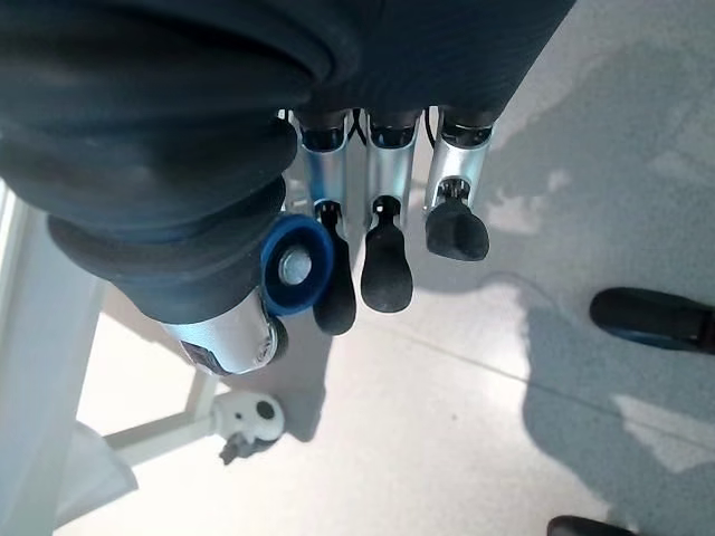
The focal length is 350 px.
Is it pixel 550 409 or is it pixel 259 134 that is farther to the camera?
pixel 550 409

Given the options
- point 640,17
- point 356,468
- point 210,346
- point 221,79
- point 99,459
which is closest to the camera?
point 221,79

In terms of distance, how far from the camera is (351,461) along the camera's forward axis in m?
0.692

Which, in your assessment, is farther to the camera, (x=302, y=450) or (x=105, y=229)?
(x=302, y=450)

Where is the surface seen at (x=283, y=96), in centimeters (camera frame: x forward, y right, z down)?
(6.2, -1.0, -3.3)

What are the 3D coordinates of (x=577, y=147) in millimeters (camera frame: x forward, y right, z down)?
(511, 341, -198)

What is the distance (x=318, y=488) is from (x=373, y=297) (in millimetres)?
733

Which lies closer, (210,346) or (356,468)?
(210,346)

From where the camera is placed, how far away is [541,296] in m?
0.534

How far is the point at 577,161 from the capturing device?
511 millimetres

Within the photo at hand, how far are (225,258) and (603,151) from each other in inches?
23.62

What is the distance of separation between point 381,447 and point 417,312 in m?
0.263

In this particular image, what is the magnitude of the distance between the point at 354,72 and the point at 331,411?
71.0 centimetres

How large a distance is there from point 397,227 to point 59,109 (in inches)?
4.50

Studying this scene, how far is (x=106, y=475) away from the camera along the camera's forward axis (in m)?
0.416

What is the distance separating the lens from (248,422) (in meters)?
0.672

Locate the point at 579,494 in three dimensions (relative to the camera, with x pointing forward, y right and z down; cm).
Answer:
(51.2, 34.5, 30.3)

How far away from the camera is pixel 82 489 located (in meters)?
0.398

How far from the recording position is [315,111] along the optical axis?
0.359ft

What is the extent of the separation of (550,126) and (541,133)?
14 mm

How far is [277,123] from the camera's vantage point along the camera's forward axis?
0.070 m

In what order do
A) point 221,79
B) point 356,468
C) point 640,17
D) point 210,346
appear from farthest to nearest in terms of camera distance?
point 356,468 → point 640,17 → point 210,346 → point 221,79

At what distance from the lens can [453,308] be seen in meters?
0.597
